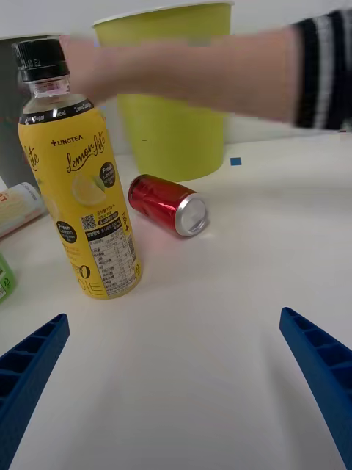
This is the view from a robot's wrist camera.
Q: To pick up the yellow bottle seen at (83, 212), how wide is it across? Roughly is fine. Reply in plain English.
A: Around 59 millimetres across.
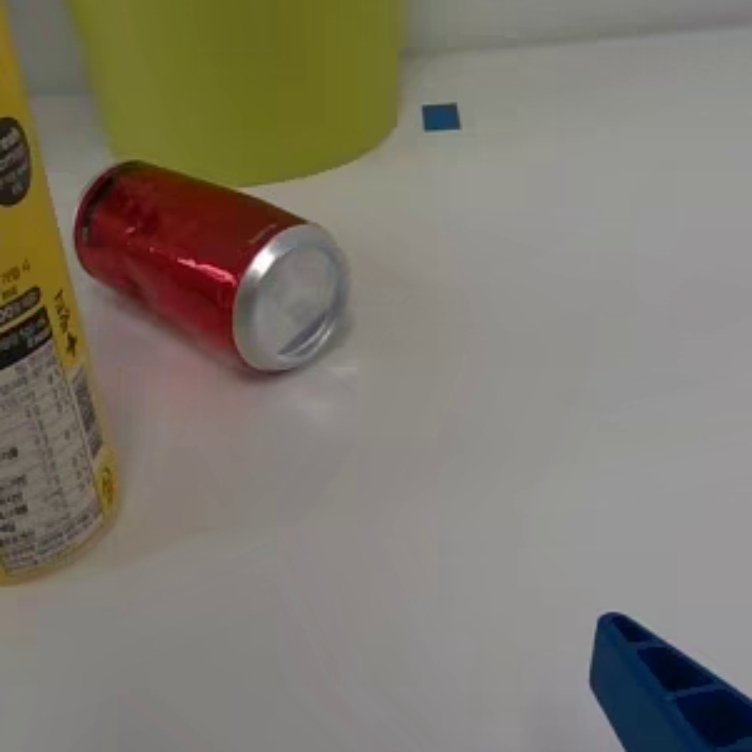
Q: To pick up the red can seen at (211, 263), how wide is it across? Roughly is fine. Reply in plain English.
A: Around 57 millimetres across.
